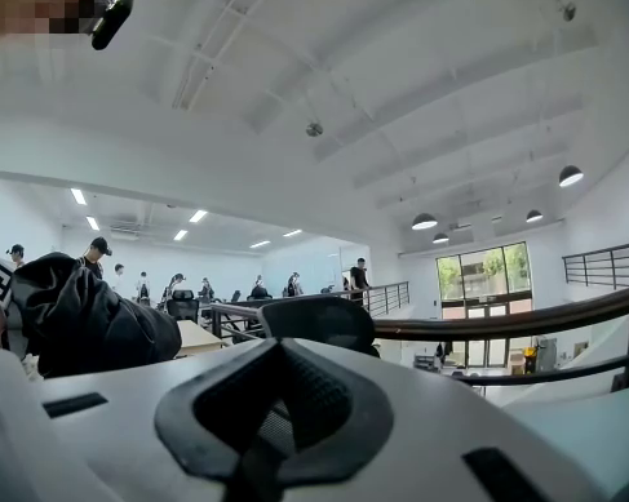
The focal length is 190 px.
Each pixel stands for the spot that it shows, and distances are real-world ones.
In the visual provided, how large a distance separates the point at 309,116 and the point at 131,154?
2.454m

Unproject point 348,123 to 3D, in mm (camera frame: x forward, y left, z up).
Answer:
(2870, -610, 2095)

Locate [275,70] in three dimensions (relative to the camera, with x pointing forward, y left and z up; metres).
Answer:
(1.721, 0.381, 2.112)

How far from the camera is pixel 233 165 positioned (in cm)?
231.3

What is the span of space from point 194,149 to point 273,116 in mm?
1198

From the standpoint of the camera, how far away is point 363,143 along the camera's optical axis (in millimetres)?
3404

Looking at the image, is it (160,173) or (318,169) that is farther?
(318,169)

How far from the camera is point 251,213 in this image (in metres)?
2.523

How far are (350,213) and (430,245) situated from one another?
11.354ft

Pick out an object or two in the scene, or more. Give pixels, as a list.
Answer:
- clothing (84, 320)

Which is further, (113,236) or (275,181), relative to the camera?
(113,236)

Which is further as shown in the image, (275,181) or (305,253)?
(305,253)

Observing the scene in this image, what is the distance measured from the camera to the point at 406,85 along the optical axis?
2.167 metres

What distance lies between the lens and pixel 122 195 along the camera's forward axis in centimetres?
135.7

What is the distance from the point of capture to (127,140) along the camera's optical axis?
1.263 metres

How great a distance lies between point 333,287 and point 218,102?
498.9 cm

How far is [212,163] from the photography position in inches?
81.69

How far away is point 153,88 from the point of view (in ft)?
4.306
